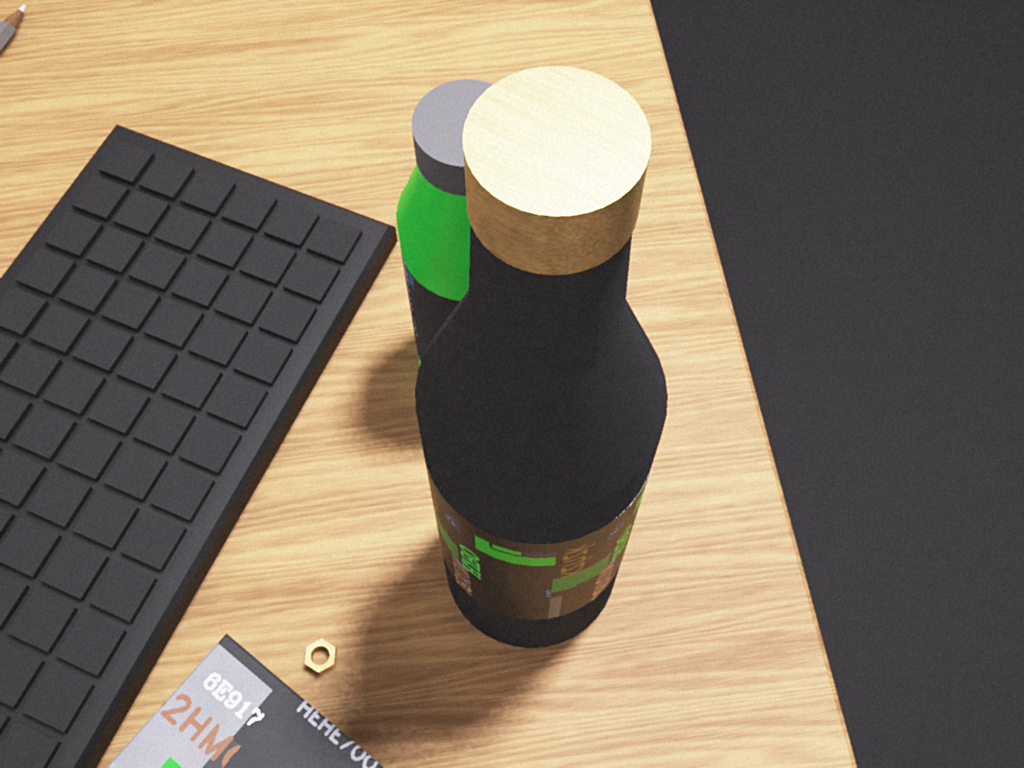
What's the range from the camera to the nut at (314, 649)? (Unit: centimeters) Roughly is fine.
Answer:
36 centimeters
What's the range from the camera to the spot at pixel (125, 266)? (Unit: centimeters) Roughly is fine.
Answer:
41 centimeters
What's the range from the camera to the bottle at (543, 361)? (Unit: centimeters) Roughly is fine.
Answer:
21 centimeters
What's the range from the camera to the spot at pixel (89, 612)? (Unit: centimeters) Roughly is fine.
Answer:
36 centimeters
What's the range from the camera to the spot at pixel (926, 727)? (Unit: centimeters) Roughly is fine.
Answer:
109 centimeters
What's the range from the camera to the spot at pixel (519, 375)? (Unit: centimeters) Roughly is fine.
Answer:
21 centimeters
